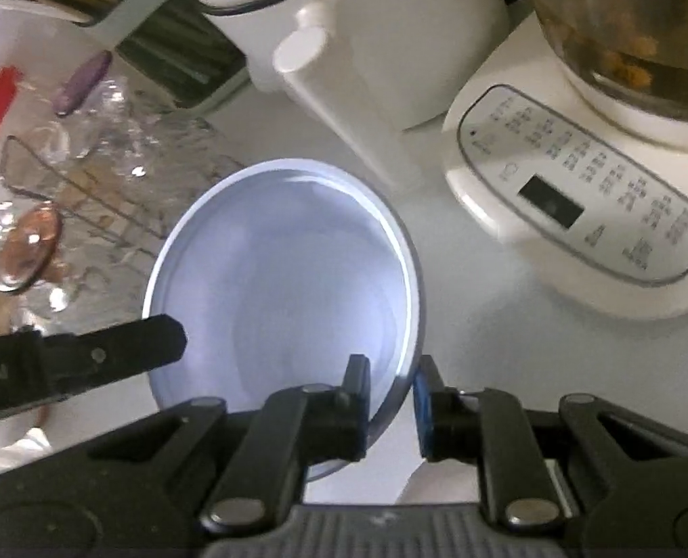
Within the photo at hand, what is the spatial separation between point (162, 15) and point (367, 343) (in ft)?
1.037

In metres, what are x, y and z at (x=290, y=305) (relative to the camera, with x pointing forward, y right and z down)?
(0.187, -0.020, 0.010)

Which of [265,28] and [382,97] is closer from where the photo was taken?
[265,28]

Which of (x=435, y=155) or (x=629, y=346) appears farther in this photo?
(x=435, y=155)

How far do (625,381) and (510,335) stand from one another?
0.202 ft

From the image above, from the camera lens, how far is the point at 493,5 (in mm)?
251

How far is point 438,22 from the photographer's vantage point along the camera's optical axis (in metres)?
0.230

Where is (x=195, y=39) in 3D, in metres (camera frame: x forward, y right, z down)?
(0.362, -0.125, -0.192)

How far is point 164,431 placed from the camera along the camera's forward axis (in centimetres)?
8.8

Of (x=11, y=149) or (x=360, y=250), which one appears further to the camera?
(x=11, y=149)

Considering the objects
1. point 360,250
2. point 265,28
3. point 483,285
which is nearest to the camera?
point 360,250

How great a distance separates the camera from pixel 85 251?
10.29 inches

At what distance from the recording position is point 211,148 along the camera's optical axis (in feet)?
0.974

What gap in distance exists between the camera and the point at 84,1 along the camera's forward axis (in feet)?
0.985

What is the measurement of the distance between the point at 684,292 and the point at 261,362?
171 mm

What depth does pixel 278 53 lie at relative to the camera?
0.188m

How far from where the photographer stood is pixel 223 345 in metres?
0.189

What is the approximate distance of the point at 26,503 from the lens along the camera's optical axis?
0.178 ft

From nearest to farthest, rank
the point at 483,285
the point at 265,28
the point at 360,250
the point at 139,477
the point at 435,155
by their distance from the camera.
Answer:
the point at 139,477 < the point at 360,250 < the point at 265,28 < the point at 483,285 < the point at 435,155

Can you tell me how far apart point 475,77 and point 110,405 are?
353 millimetres

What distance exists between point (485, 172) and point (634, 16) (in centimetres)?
10.7

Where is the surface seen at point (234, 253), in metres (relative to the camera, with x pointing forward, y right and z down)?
(0.187, -0.041, -0.009)

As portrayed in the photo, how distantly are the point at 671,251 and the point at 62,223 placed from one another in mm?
297
